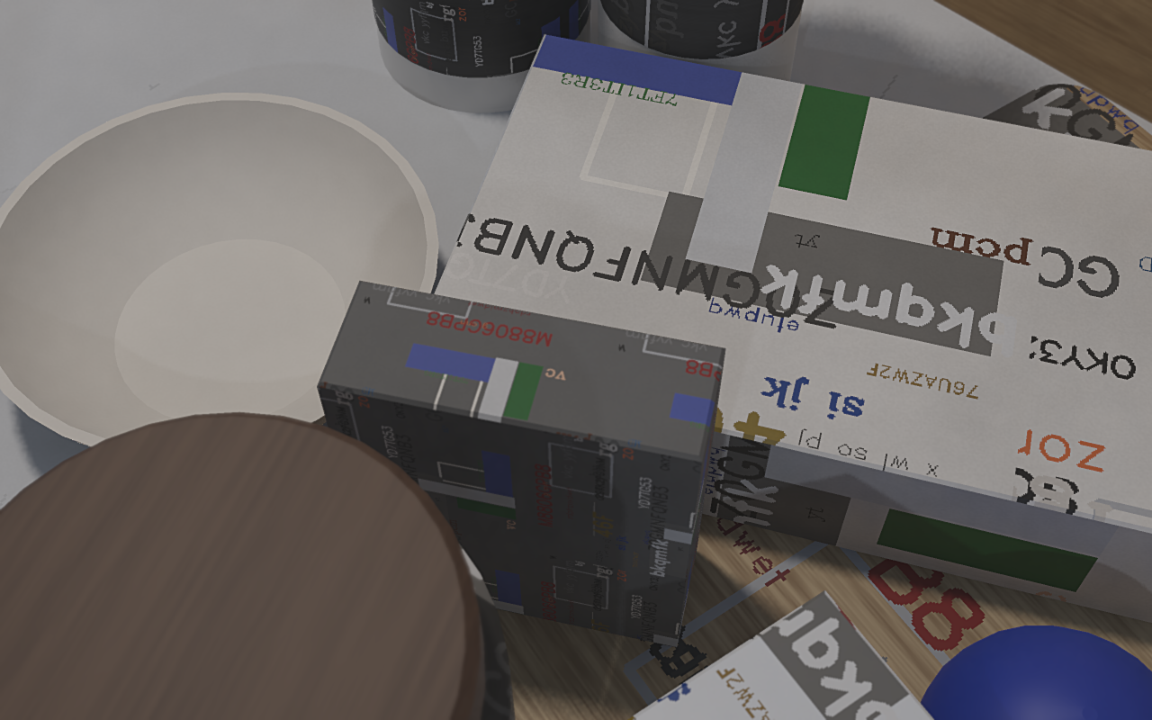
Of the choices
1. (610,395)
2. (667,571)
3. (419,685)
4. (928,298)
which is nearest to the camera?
(419,685)

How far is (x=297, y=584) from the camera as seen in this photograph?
19.7 cm

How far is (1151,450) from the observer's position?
322 mm

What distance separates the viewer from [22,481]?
0.367m

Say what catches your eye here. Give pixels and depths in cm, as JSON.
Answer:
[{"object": "box", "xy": [540, 447], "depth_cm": 27.7}]

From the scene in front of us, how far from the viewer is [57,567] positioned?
198 millimetres

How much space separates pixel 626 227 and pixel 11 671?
0.207m

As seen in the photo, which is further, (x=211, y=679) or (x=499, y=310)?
(x=499, y=310)

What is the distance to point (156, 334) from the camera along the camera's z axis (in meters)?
0.388

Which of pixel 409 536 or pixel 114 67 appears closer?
pixel 409 536

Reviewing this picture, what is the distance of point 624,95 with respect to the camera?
1.271 feet

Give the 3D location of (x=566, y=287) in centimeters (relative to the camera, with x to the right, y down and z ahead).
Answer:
(-0.2, -1.8, 35.0)

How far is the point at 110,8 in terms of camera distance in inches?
18.47

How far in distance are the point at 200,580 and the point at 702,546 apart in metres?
0.179

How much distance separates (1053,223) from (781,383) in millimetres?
88

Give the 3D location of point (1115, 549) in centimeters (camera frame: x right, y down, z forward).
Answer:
(12.2, 4.3, 32.0)

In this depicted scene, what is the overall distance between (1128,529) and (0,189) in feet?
1.071

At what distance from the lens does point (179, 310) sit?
393 mm
